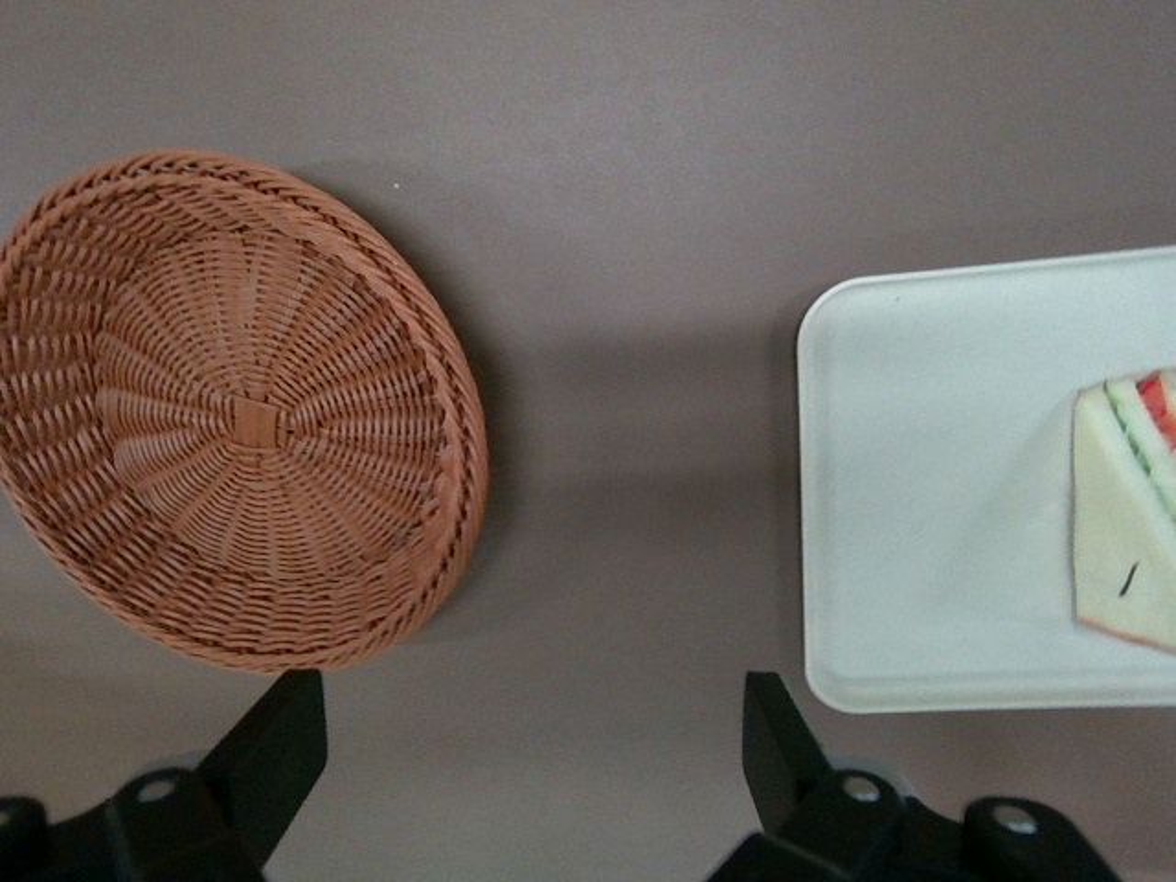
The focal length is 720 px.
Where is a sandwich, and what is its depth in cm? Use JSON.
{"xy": [1129, 533], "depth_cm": 35.5}
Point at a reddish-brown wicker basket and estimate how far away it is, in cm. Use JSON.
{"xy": [239, 405], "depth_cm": 41.9}
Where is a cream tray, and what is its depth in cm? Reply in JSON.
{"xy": [921, 497], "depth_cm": 40.5}
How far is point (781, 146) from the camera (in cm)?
35.9
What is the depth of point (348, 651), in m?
0.414
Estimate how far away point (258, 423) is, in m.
0.422
